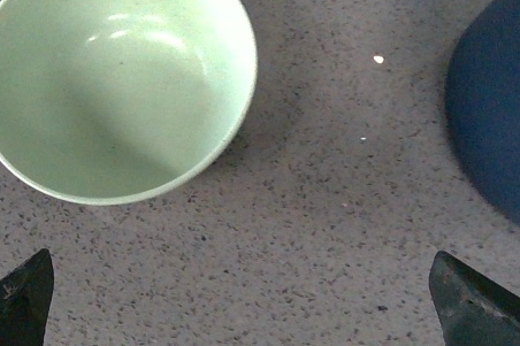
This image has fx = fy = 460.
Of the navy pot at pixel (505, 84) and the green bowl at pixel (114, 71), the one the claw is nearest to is the navy pot.
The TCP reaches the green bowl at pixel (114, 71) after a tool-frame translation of 5.6 cm to the left, 2.1 cm down and 18.3 cm forward.
